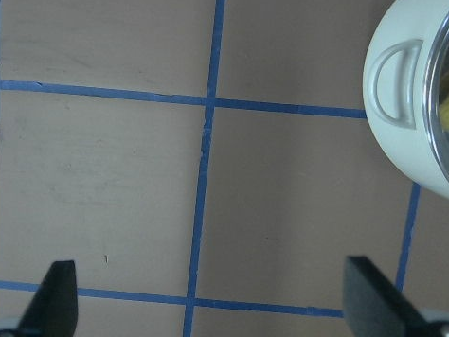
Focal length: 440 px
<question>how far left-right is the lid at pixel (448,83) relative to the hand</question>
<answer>10.2 in right</answer>
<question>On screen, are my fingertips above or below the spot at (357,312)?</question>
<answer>Above</answer>
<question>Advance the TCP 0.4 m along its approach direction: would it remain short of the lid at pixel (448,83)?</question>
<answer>No</answer>
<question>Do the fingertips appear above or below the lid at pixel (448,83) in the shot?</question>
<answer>Below</answer>
